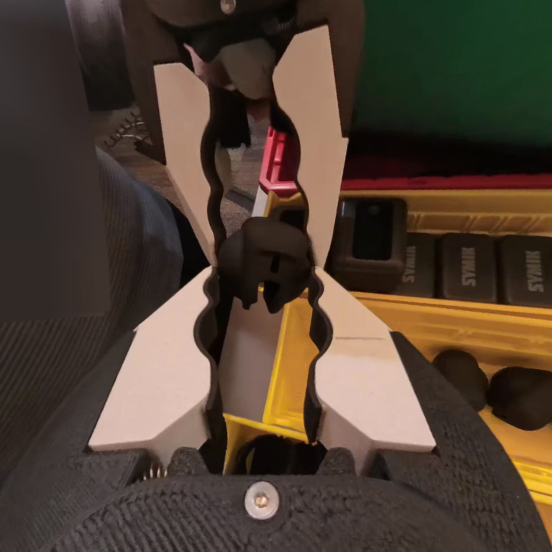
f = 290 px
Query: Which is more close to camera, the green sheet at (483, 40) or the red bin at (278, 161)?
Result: green sheet
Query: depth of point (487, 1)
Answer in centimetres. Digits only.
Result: 17.0
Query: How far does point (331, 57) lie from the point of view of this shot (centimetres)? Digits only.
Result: 12.4
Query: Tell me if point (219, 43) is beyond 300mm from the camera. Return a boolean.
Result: false
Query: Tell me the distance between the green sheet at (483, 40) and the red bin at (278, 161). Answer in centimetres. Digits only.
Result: 18.5
